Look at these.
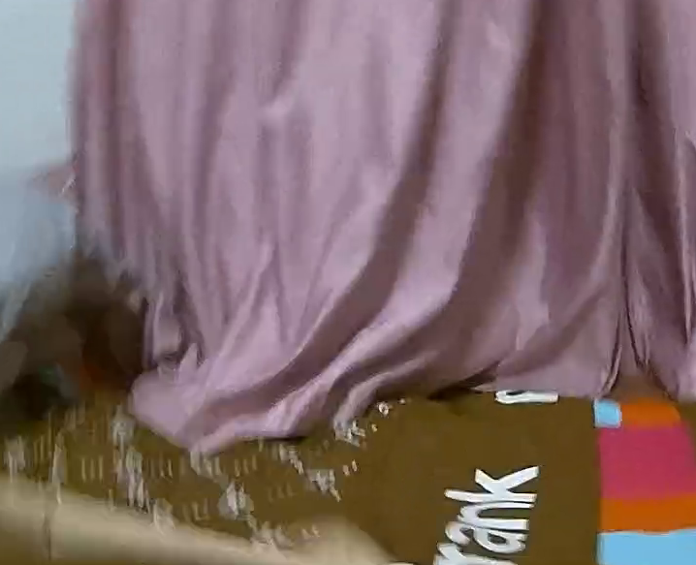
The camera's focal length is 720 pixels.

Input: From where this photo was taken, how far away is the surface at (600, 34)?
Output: About 883 millimeters.
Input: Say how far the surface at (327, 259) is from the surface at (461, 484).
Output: About 344 millimeters.
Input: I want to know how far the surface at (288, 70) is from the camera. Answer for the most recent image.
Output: About 884 millimeters.
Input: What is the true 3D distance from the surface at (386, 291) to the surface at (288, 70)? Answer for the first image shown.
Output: About 306 millimeters.
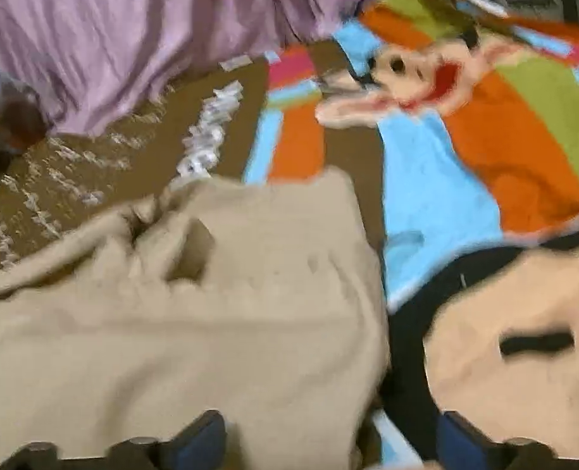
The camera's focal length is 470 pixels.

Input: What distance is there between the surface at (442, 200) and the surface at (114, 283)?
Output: About 247 millimeters.
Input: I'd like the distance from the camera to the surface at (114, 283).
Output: About 310 millimeters.
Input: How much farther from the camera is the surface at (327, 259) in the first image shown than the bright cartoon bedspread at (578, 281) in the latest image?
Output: 612 millimeters.
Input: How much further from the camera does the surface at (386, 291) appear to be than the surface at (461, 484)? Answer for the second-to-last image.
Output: About 284 millimeters.
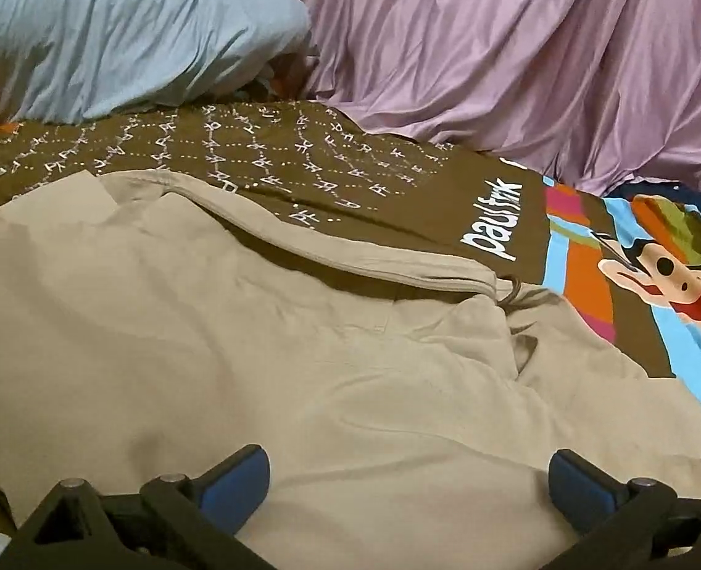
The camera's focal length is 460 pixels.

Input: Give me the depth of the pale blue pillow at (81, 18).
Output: About 605 millimeters.
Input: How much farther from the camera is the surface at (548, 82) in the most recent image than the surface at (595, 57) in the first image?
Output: 214 millimeters.
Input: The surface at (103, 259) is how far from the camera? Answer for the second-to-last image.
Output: About 346 millimeters.
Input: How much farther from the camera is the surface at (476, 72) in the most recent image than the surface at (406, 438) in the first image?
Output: 338 millimeters.
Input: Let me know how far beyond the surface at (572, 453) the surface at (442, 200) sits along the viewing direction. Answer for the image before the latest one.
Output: About 229 millimeters.
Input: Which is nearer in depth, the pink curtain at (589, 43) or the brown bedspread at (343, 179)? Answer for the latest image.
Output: The brown bedspread.
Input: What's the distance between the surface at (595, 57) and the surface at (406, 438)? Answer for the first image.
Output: About 567 millimeters.
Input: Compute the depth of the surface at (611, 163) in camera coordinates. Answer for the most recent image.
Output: About 1120 millimeters.
